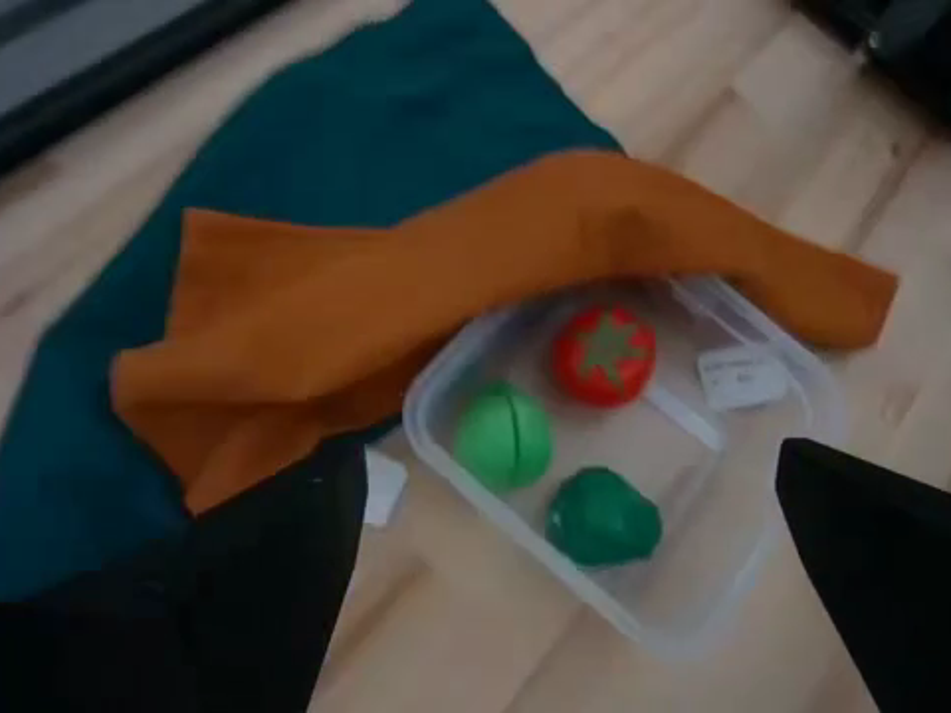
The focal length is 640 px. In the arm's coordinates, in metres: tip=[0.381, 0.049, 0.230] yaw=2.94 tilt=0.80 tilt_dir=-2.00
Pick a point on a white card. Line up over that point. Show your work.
White card: pixel (739, 373)
Spot straight below the gripper: (432, 591)
Gap right in the picture ≈ 0.175 m
Gap up in the picture ≈ 0.127 m
Picture right, in the arm's axes = (cos(yaw), sin(yaw)) = (cos(2.94), sin(2.94)) = (-0.980, 0.200)
Picture up, in the arm's axes = (-sin(yaw), cos(yaw)) = (-0.200, -0.980)
Move = gap right · picture right + gap up · picture up = 0.175 · (-0.980, 0.200) + 0.127 · (-0.200, -0.980) = (-0.197, -0.089) m
Goal = tip + move = (0.381, 0.049) + (-0.197, -0.089) = (0.184, -0.040) m
Length of the move = √((-0.197)² + (-0.089)²) = 0.216 m
Lined up before moving (within 0.02 m)? 0.216 ≥ 0.02, so no
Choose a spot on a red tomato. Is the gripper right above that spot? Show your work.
Red tomato: pixel (603, 347)
Spot straight below the gripper: (432, 591)
Gap right in the picture ≈ 0.073 m
Gap up in the picture ≈ 0.115 m
Picture right, in the arm's axes = (cos(yaw), sin(yaw)) = (cos(2.94), sin(2.94)) = (-0.980, 0.200)
Picture up, in the arm's axes = (-sin(yaw), cos(yaw)) = (-0.200, -0.980)
Move = gap right · picture right + gap up · picture up = 0.073 · (-0.980, 0.200) + 0.115 · (-0.200, -0.980) = (-0.095, -0.098) m
Goal = tip + move = (0.381, 0.049) + (-0.095, -0.098) = (0.286, -0.049) m
Length of the move = √((-0.095)² + (-0.098)²) = 0.136 m
Lined up (within 0.02 m)? 0.136 ≥ 0.02, so no
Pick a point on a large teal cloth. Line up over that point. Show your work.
Large teal cloth: pixel (401, 117)
Spot straight below the gripper: (432, 591)
Gap right in the picture ≈ -0.039 m
Gap up in the picture ≈ 0.281 m
Picture right, in the arm's axes = (cos(yaw), sin(yaw)) = (cos(2.94), sin(2.94)) = (-0.980, 0.200)
Picture up, in the arm's axes = (-sin(yaw), cos(yaw)) = (-0.200, -0.980)
Move = gap right · picture right + gap up · picture up = -0.039 · (-0.980, 0.200) + 0.281 · (-0.200, -0.980) = (-0.018, -0.283) m
Goal = tip + move = (0.381, 0.049) + (-0.018, -0.283) = (0.363, -0.234) m
Length of the move = √((-0.018)² + (-0.283)²) = 0.284 m
Lined up before moving (within 0.02 m)? 0.284 ≥ 0.02, so no
